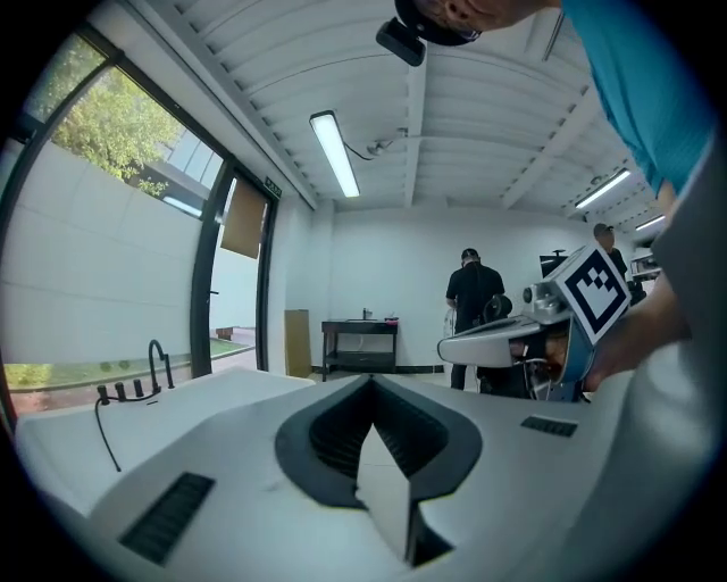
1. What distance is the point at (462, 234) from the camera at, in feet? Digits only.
8
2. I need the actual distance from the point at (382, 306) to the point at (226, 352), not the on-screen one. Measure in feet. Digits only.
7
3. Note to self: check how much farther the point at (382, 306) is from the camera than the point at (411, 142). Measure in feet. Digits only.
4
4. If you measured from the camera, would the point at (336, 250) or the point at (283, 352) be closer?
point at (283, 352)
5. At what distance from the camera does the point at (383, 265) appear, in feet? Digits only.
8
